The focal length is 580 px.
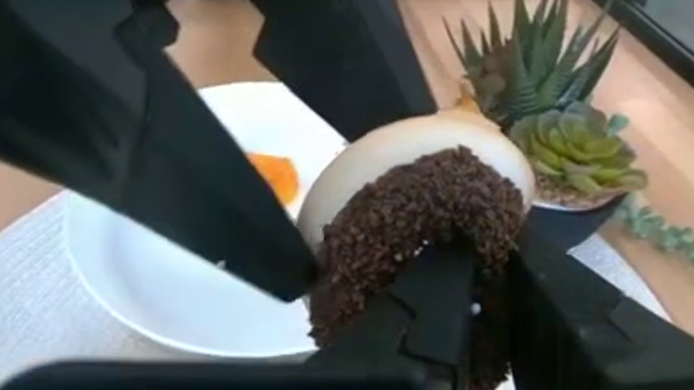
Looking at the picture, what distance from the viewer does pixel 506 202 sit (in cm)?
9.1

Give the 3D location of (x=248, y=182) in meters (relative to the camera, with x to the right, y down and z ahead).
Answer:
(-0.016, -0.002, 0.099)

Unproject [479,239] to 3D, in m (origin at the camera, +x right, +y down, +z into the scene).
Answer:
(0.021, 0.007, 0.089)

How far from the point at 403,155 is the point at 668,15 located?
3397 millimetres

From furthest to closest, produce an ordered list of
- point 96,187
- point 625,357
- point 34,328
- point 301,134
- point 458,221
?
point 301,134 > point 34,328 > point 96,187 > point 458,221 > point 625,357

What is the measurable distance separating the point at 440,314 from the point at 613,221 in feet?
1.08

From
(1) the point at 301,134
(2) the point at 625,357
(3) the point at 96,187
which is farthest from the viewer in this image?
(1) the point at 301,134

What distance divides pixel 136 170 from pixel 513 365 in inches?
2.83

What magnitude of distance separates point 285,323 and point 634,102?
0.36m

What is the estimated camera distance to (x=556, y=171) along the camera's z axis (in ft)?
0.92

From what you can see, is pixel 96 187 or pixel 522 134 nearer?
pixel 96 187

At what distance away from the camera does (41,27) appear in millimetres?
90

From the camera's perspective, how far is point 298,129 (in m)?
0.38

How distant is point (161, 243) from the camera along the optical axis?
310 millimetres

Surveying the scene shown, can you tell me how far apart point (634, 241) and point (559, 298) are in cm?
31.7

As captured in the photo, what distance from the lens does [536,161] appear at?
0.932ft

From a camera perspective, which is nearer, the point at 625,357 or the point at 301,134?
the point at 625,357

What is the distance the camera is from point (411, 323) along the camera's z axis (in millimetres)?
68

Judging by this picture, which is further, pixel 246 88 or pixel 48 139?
pixel 246 88

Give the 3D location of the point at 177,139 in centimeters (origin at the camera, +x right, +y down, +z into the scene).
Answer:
(-2.7, -0.9, 9.6)

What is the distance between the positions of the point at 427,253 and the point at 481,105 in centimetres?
24.0

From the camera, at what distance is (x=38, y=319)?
0.28m

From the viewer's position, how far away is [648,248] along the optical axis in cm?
34.6
